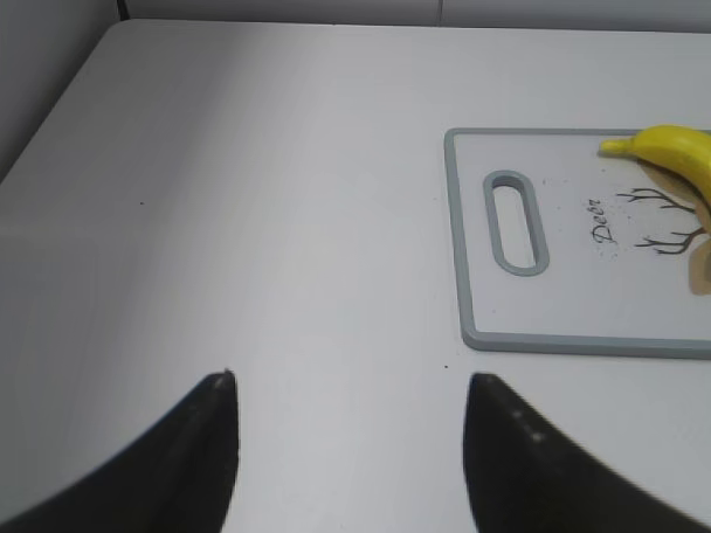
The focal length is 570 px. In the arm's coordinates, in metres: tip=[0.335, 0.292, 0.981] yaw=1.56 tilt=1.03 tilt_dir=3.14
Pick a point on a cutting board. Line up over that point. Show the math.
Cutting board: pixel (582, 248)
Where the gripper would land: below the picture
Gap right in the picture ≈ 0.176 m
Gap up in the picture ≈ 0.231 m
Picture right, in the arm's axes = (cos(yaw), sin(yaw)) = (cos(1.56), sin(1.56)) = (0.011, 1.000)
Picture up, in the arm's axes = (-sin(yaw), cos(yaw)) = (-1.000, 0.011)
Move = gap right · picture right + gap up · picture up = 0.176 · (0.011, 1.000) + 0.231 · (-1.000, 0.011) = (-0.229, 0.179) m
Target = tip + move = (0.335, 0.292) + (-0.229, 0.179) = (0.106, 0.471) m
Distance to move = √((-0.229)² + 0.179²) = 0.291 m
Lined up already (within 0.02 m)? 0.291 ≥ 0.02, so no
